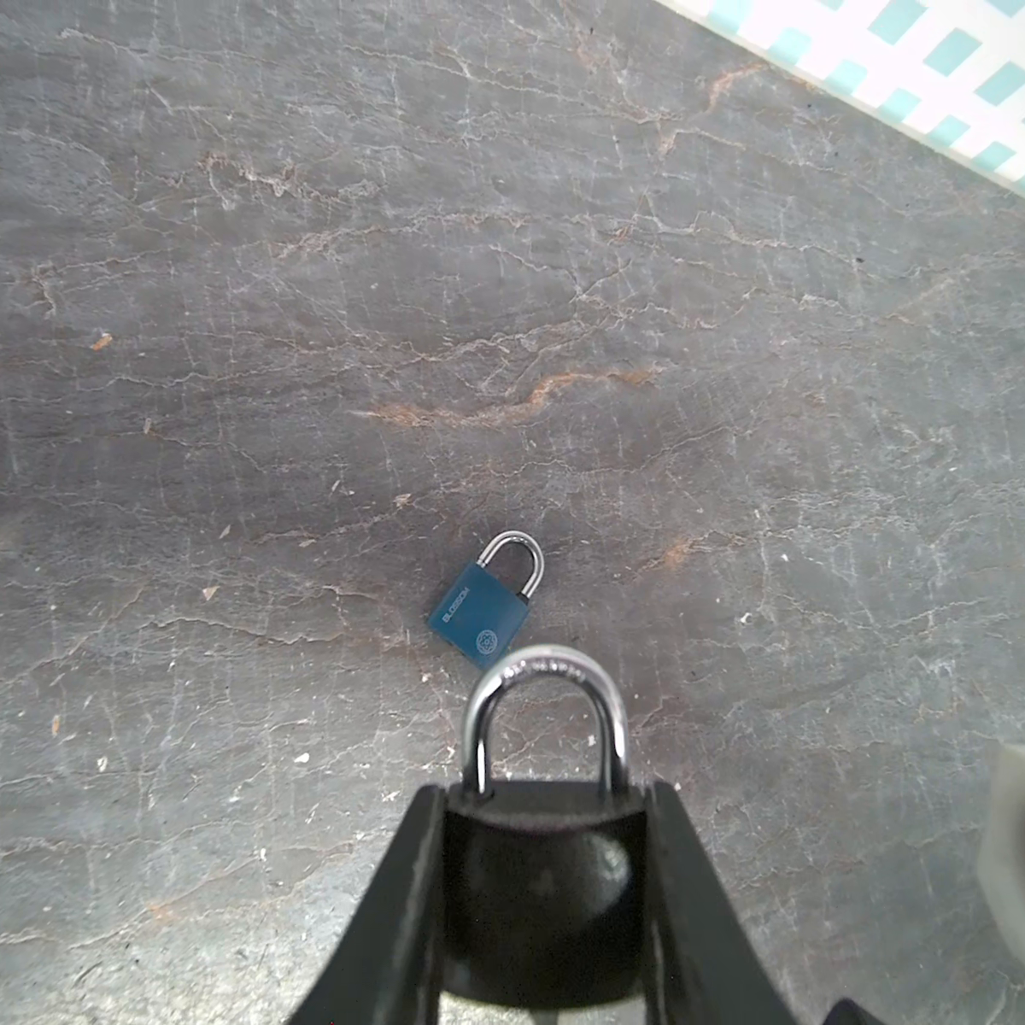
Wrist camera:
The silver shackle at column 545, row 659 is the target. Does the blue padlock need to go farther from the camera or closer to it to reach it? Answer with one word. Answer: Closer.
Would a finger opening of 2.3 cm be too small for the blue padlock? Answer: Yes.
